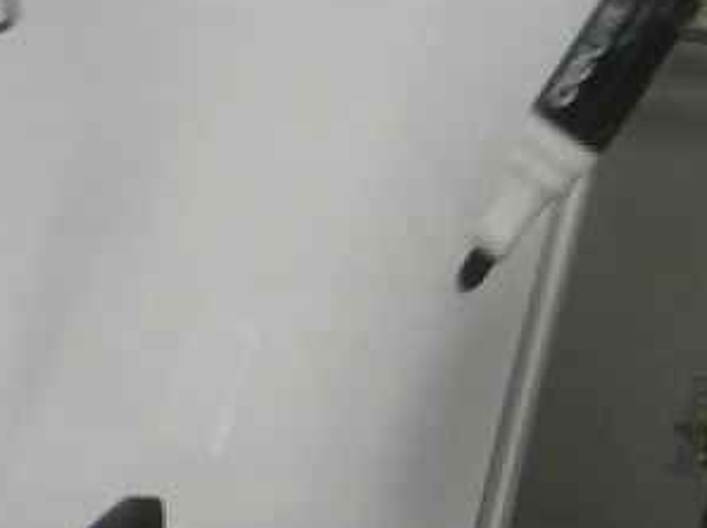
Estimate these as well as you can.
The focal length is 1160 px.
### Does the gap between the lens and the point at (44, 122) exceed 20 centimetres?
yes

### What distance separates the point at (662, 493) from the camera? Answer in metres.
roughly 1.101 metres

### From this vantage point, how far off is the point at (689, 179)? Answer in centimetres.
roughly 120.9 centimetres

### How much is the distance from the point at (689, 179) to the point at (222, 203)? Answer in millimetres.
roughly 933 millimetres

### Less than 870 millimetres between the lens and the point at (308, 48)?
yes

